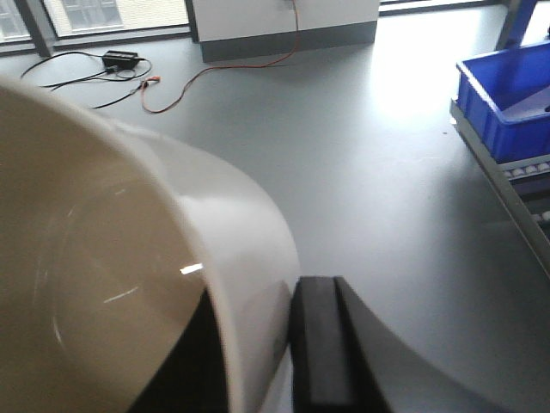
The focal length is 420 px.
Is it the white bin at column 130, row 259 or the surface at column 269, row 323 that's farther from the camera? My answer is the white bin at column 130, row 259.
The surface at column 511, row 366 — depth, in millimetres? Roughly 1069 millimetres.
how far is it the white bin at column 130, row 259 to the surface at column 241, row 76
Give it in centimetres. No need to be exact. Roughly 201 centimetres.
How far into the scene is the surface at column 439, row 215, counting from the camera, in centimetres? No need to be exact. That's 141 centimetres.
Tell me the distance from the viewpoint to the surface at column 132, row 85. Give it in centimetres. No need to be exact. Close to 210 centimetres.
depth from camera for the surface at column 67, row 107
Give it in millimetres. The surface at column 67, row 107 sits about 97 millimetres away.
